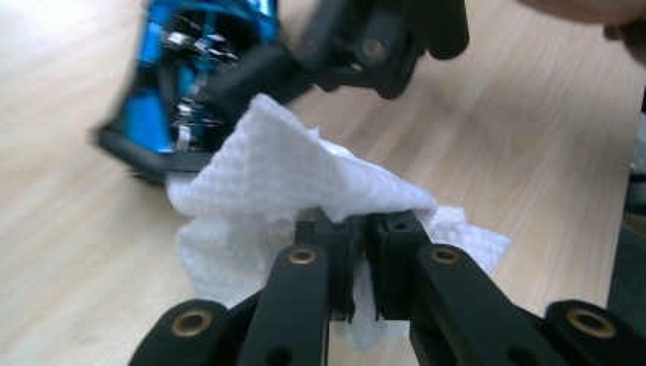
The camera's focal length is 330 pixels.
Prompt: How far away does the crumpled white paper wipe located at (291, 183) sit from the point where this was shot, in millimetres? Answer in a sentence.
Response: The camera is separated from the crumpled white paper wipe located at (291, 183) by 87 mm.

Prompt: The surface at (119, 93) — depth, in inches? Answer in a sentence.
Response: The surface at (119, 93) has a depth from the camera of 6.3 in.

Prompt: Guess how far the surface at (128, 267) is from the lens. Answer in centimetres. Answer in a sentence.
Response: Measured from the camera, the surface at (128, 267) is 12.7 cm away.

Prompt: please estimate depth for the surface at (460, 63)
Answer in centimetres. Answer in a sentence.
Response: The camera sees the surface at (460, 63) at a depth of 23.5 cm.

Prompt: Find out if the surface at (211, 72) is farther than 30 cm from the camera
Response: No.

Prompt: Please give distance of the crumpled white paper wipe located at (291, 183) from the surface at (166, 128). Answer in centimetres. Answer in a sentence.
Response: The 3D distance between the crumpled white paper wipe located at (291, 183) and the surface at (166, 128) comes to 7.1 cm.

